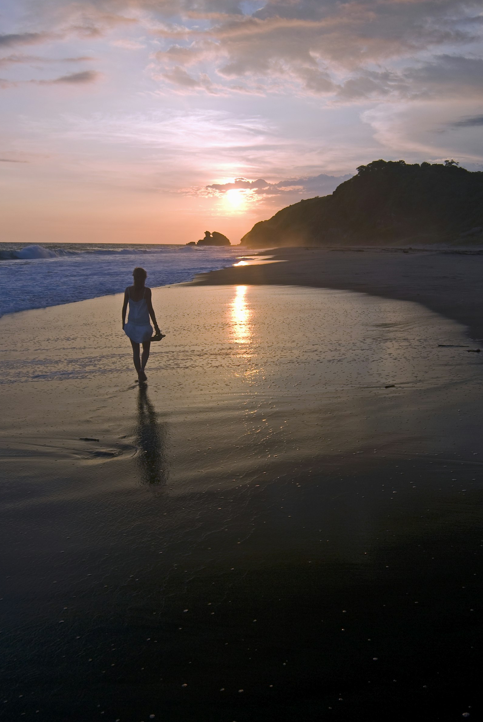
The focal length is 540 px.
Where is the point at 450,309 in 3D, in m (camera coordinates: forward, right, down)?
(12.13, 4.67, -1.16)

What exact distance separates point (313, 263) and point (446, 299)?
19.6 meters

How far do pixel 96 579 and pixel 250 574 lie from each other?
2.66 ft

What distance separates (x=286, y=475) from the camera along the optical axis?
4.09 m

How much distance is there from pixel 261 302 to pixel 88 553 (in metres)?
12.7

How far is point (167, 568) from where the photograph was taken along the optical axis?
2975 mm

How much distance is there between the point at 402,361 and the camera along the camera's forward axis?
757cm

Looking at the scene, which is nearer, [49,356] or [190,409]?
[190,409]

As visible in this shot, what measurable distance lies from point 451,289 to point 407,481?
13.0 meters

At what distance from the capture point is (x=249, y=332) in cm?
1035

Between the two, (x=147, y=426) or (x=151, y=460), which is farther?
(x=147, y=426)

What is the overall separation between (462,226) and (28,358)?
78381 mm

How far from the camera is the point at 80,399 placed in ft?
20.5

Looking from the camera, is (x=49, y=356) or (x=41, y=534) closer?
(x=41, y=534)

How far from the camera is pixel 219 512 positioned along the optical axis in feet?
11.7

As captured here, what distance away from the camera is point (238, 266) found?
35.1m

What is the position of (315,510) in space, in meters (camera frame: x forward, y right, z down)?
(3.57, 0.48, 0.97)

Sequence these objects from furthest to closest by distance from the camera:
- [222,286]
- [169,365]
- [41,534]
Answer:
1. [222,286]
2. [169,365]
3. [41,534]

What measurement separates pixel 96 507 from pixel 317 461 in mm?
1718

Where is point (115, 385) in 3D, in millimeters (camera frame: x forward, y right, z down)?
(6834, -1583, 309)

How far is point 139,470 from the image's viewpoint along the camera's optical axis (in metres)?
4.32

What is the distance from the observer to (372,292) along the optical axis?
54.2 feet

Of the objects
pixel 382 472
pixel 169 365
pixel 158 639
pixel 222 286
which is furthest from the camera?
pixel 222 286
